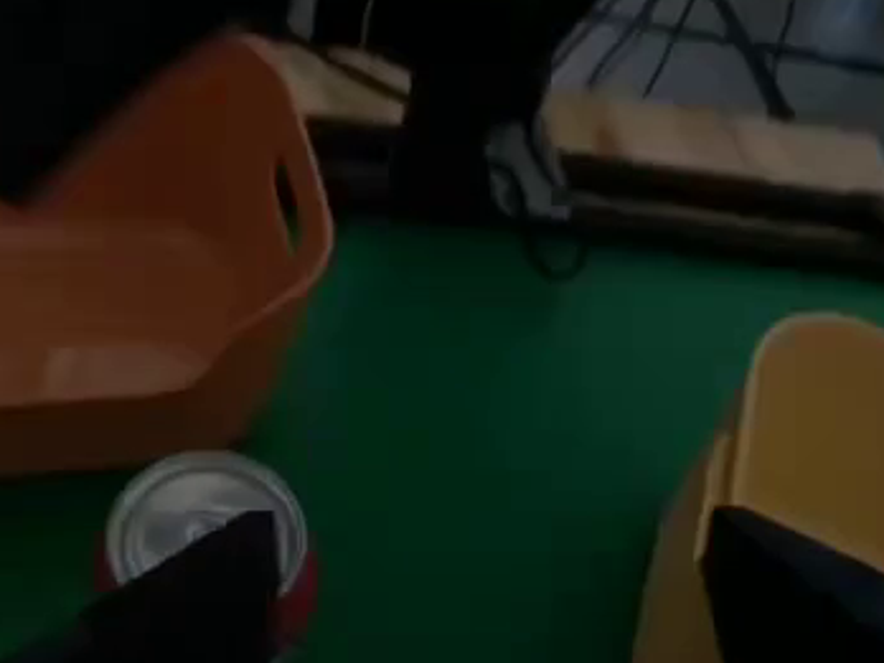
Name the horizontal direction in the image that the can located at x=199, y=488 should be moved to align with the gripper. Right.
Say the robot moves its gripper 9 cm forward in the direction it's pointing. Would the fingertips end up past where they'd be level with the can located at x=199, y=488? Write 1 for yes and 0 for no. 0
